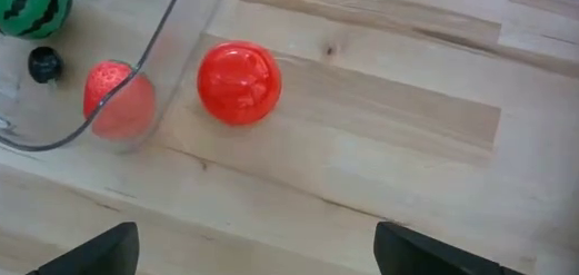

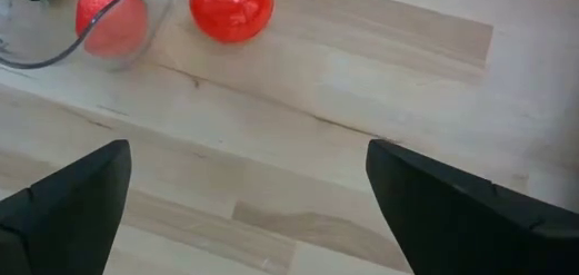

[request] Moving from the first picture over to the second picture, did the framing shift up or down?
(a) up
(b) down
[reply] b
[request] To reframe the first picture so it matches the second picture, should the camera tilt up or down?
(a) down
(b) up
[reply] a
